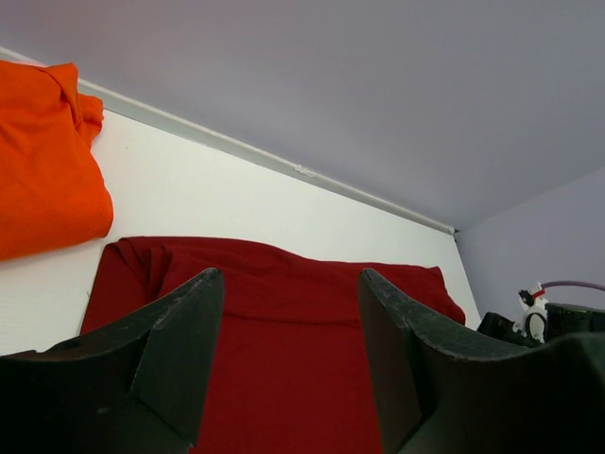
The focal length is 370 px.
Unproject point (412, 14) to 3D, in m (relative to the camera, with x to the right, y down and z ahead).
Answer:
(0.130, -0.262, 0.442)

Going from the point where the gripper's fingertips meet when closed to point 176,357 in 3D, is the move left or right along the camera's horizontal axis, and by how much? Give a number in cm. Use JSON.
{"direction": "left", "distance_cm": 2.7}

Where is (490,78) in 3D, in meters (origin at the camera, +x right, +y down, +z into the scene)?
(0.275, -0.229, 0.545)

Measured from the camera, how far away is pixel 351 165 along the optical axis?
0.704m

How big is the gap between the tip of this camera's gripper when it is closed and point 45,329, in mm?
293

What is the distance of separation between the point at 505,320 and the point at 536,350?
1.961 ft

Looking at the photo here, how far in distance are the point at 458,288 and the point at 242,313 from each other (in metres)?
0.594

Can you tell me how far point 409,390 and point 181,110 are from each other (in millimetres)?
552

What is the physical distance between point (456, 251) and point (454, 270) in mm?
71

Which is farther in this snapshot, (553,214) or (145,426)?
(553,214)

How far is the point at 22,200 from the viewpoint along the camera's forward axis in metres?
0.311

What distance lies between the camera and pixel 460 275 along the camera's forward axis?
0.891 metres

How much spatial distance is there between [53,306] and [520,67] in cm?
65.5

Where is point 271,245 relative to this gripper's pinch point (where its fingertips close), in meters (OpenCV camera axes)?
(-0.043, 0.003, 0.393)

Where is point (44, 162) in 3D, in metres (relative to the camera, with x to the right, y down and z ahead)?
(-0.234, -0.063, 0.329)

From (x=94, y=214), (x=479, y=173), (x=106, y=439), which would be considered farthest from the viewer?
(x=479, y=173)

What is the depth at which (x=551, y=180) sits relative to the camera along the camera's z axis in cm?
81.8

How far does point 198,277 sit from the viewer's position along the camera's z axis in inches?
5.01

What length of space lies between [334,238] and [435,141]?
257 mm

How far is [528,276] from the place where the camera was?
853 millimetres

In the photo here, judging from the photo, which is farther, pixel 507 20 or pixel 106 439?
pixel 507 20

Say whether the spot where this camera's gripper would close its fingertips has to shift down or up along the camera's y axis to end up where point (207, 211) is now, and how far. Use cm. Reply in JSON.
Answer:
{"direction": "up", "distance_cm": 4.4}

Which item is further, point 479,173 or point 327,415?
point 479,173

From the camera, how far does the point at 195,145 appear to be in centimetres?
53.5

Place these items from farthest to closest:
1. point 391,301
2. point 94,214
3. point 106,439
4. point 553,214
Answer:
point 553,214
point 94,214
point 391,301
point 106,439

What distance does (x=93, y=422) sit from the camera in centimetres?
6.2

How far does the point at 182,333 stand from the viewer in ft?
0.324
